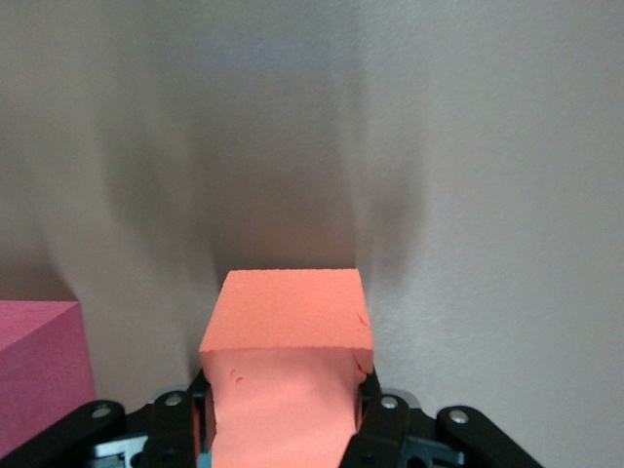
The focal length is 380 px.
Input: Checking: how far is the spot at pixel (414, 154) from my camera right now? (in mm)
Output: Somewhere near 164 millimeters.
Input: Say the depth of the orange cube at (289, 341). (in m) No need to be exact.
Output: Somewhere near 0.12 meters.
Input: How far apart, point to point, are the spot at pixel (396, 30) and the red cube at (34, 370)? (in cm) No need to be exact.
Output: ~21 centimeters
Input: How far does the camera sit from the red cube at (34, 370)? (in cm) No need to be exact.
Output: 17 centimeters from the camera.
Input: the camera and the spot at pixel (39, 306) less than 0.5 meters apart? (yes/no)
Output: Yes.
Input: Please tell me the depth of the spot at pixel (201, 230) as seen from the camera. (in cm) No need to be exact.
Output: The depth is 18 centimeters.
